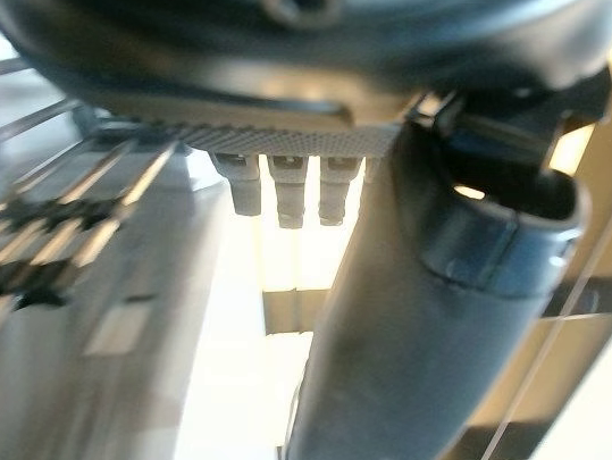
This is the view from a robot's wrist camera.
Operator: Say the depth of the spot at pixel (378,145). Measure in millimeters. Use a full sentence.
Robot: Relative to the camera, the spot at pixel (378,145) sits at a depth of 81 millimetres.
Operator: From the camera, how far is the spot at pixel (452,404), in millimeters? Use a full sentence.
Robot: In this image, the depth of the spot at pixel (452,404) is roughly 60 millimetres.
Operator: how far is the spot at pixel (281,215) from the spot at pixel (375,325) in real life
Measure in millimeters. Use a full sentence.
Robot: The direct distance between the spot at pixel (375,325) and the spot at pixel (281,215) works out to 97 millimetres.
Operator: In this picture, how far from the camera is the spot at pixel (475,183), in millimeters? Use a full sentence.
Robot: The distance between the camera and the spot at pixel (475,183) comes out to 58 millimetres.
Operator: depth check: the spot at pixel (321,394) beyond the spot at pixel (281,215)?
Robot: No.
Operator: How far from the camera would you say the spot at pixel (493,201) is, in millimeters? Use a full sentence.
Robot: From where the picture was taken, the spot at pixel (493,201) is about 58 millimetres away.
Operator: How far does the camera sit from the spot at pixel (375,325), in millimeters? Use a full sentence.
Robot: The spot at pixel (375,325) appears at a camera distance of 59 millimetres.
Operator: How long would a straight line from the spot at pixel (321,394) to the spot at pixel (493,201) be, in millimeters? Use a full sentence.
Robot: Going straight from the spot at pixel (321,394) to the spot at pixel (493,201) covers 52 millimetres.
